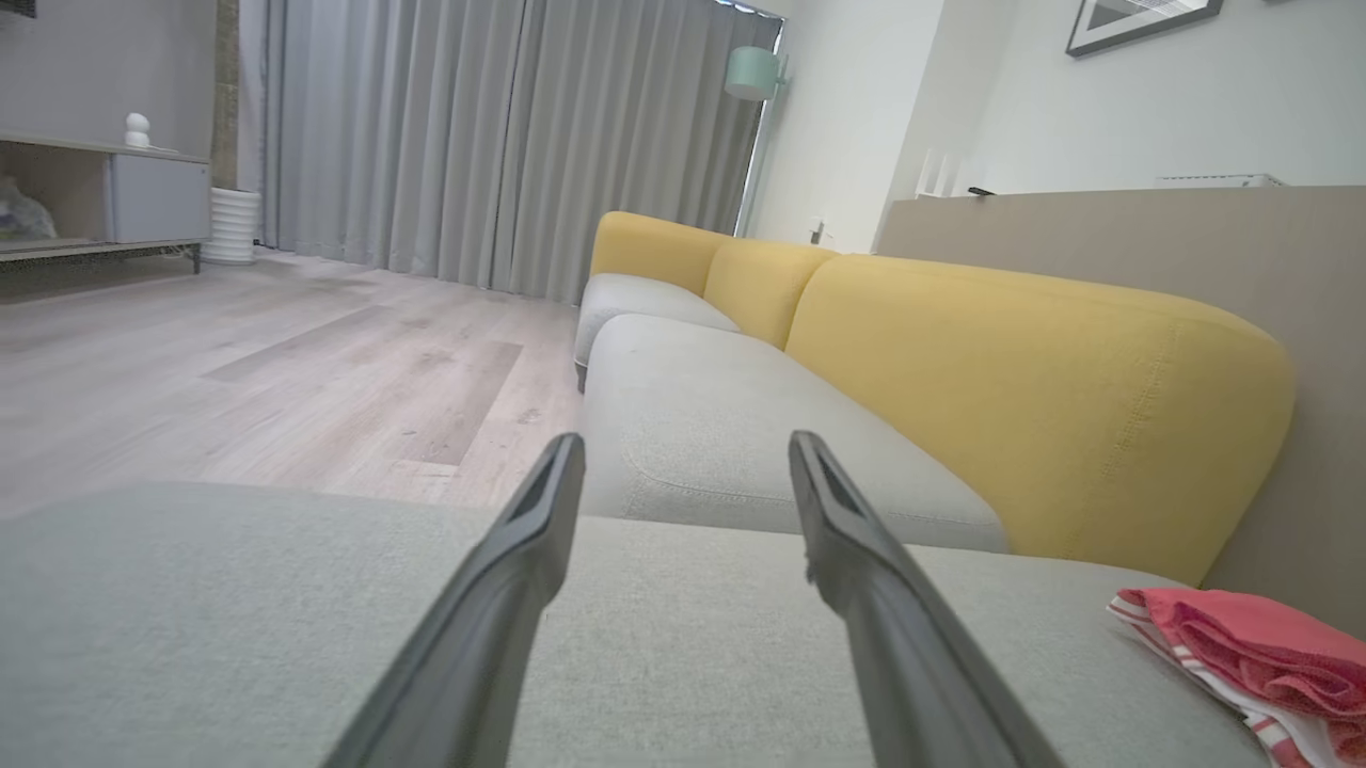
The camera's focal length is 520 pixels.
Suppose both were swapped for identical balls at the same spots. Which ball would appear larger, the yellow backrest near [1014, 385] or the mint lamp shade near [753, 68]? -> The yellow backrest
Is it wrong to say the mint lamp shade near [753, 68] isn't to the left of the yellow backrest near [1014, 385]? -> Yes
Which piece, right or left, would the yellow backrest near [1014, 385] land in if the picture were sliced top to bottom at a point between the yellow backrest near [1014, 385] and the mint lamp shade near [753, 68]? -> Right
Does the mint lamp shade near [753, 68] fail to be farther from the camera than the yellow backrest near [1014, 385]? -> No
